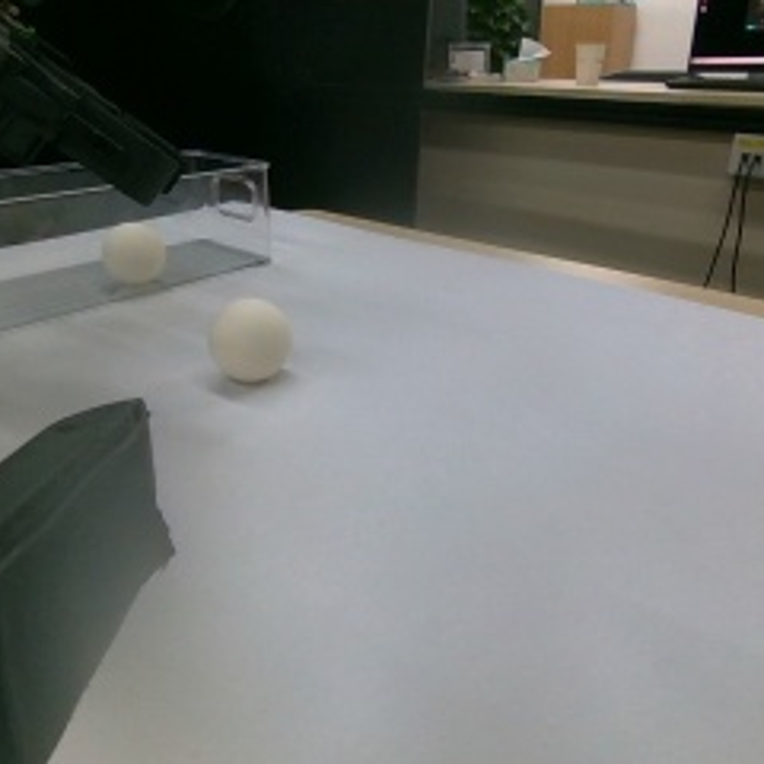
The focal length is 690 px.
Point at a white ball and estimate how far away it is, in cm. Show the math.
Position in the image: (249, 329)
Edges: (221, 370), (279, 312)
Size in pixels = √((279 − 221)² + (370 − 312)²) = 82 px
Actual size ≈ 3.9 cm
Depth = focal length × actual size ÷ size in pixels = 690 × 3.9 ÷ 82 = 32.8 cm
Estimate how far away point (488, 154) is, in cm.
174.1
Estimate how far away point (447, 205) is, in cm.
187.6
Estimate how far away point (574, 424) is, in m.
0.30
